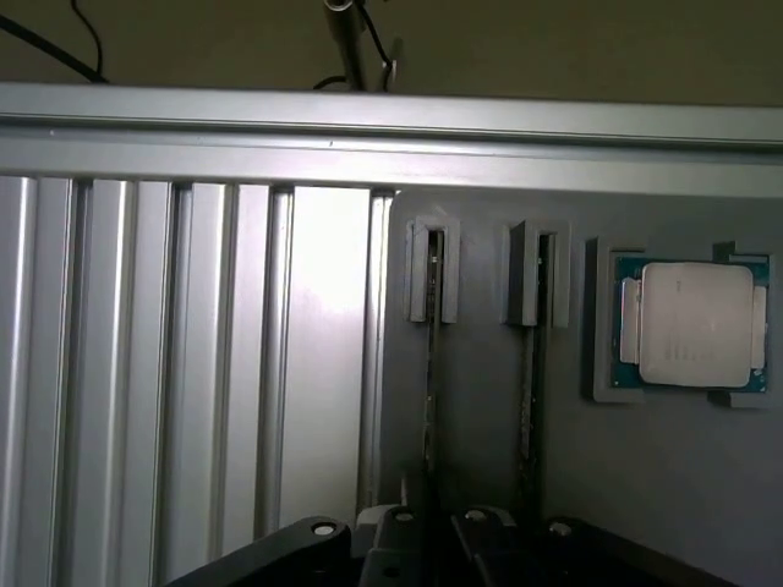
[INFO] width of the square metal-capped processor @ (x=697, y=305) (centimetres): 4
